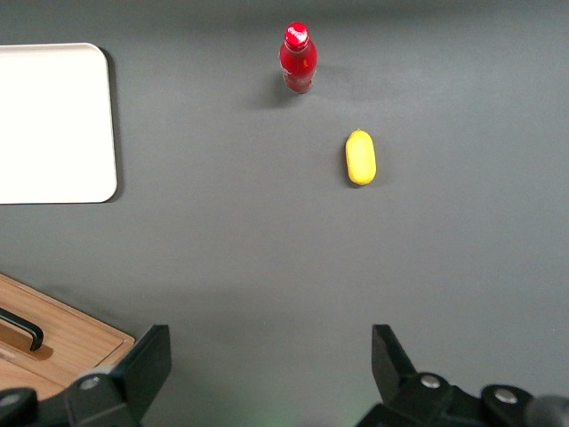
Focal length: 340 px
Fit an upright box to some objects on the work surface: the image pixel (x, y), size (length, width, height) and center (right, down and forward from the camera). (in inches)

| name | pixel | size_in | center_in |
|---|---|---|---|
| red bottle | [298, 55] | [2.0, 1.8, 6.9] | [0.8, -8.0, 18.9] |

